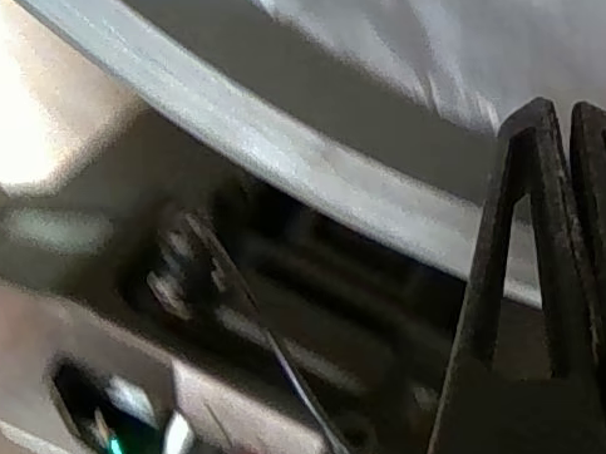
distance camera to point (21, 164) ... 1088 millimetres
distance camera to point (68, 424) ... 675 millimetres
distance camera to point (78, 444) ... 698 millimetres
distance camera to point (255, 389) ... 428 millimetres
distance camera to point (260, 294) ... 456 millimetres
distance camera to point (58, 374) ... 582 millimetres
